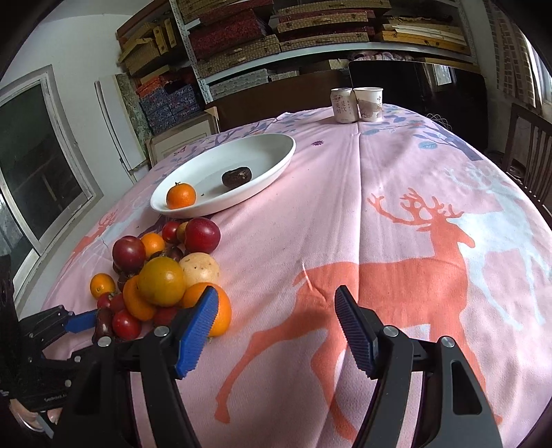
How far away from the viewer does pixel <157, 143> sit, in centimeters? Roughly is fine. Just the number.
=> 133
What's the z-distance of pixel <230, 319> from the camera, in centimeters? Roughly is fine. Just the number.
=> 14
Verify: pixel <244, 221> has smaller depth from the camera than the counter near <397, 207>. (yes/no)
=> No
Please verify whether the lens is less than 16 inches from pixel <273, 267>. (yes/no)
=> Yes
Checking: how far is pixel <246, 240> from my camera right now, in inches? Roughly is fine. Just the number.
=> 9
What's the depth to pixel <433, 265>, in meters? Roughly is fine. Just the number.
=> 0.13
